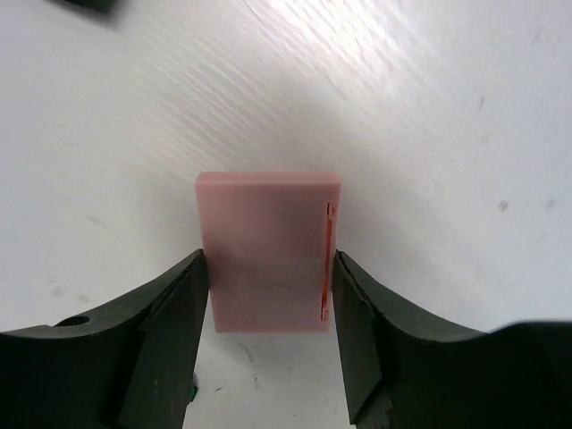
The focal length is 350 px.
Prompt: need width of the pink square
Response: The physical width of the pink square comes out to 5.3 cm.

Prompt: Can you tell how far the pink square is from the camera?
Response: The pink square appears at a camera distance of 13.8 cm.

